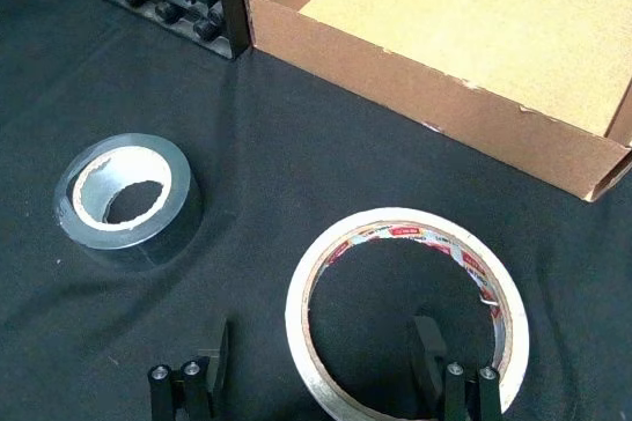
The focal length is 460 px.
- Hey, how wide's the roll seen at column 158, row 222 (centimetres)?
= 6
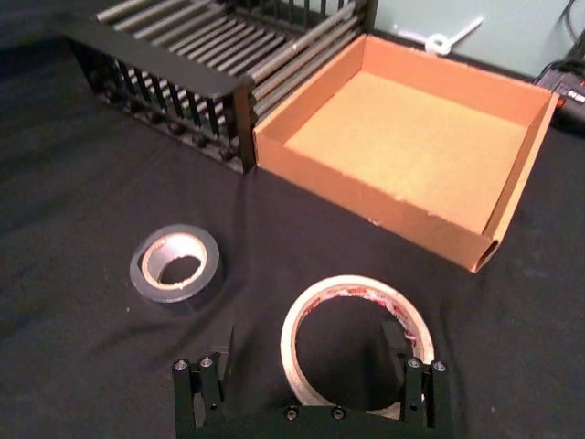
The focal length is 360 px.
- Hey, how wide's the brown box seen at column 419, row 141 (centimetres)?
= 20
